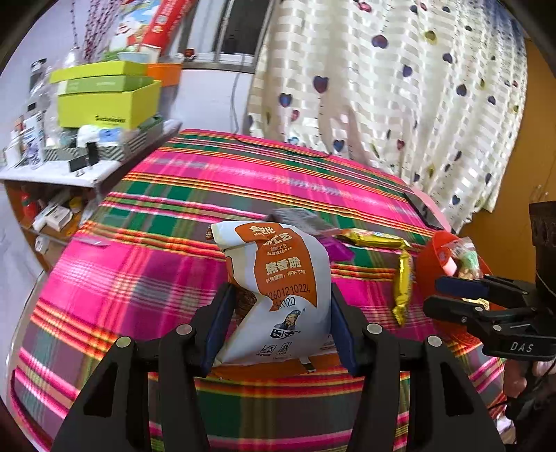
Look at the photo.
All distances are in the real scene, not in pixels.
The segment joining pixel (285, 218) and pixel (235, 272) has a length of 16 cm.
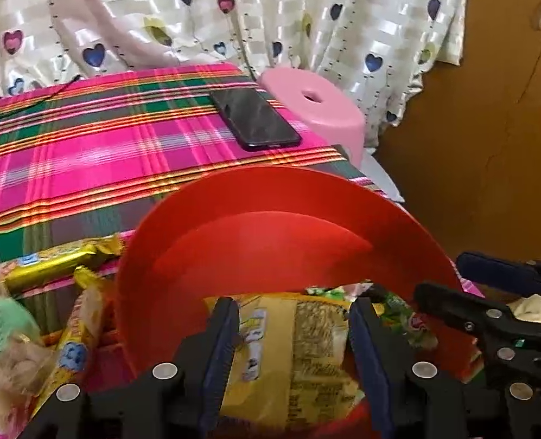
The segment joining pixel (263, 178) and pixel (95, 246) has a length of 14 cm.
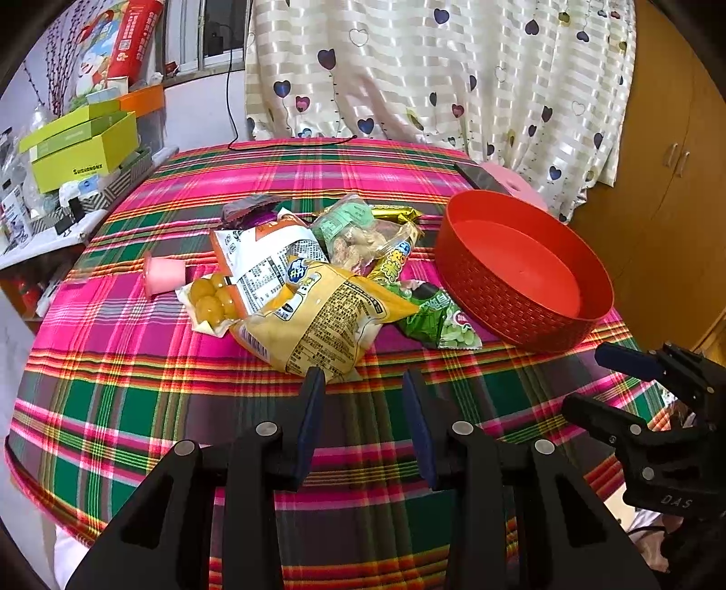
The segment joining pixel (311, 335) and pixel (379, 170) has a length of 39 cm.
